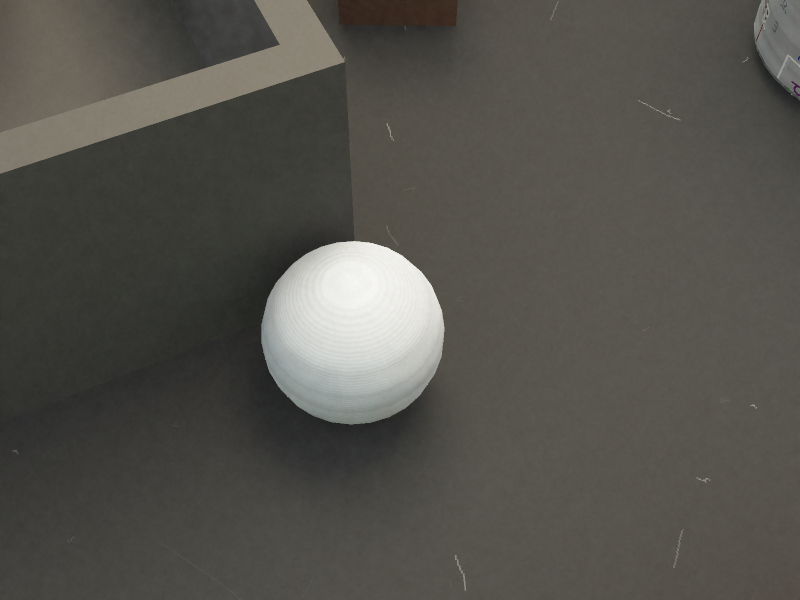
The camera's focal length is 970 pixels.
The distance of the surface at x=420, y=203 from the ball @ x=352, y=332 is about seven centimetres.
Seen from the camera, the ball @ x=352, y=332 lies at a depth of nineteen centimetres.
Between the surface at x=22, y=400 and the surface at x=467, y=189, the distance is twelve centimetres.
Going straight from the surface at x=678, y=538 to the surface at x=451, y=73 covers fifteen centimetres.
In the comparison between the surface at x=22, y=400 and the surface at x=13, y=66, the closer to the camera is the surface at x=22, y=400.
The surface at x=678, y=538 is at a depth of twenty-one centimetres.
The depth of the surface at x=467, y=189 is twenty-six centimetres.
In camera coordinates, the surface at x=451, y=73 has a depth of twenty-eight centimetres.
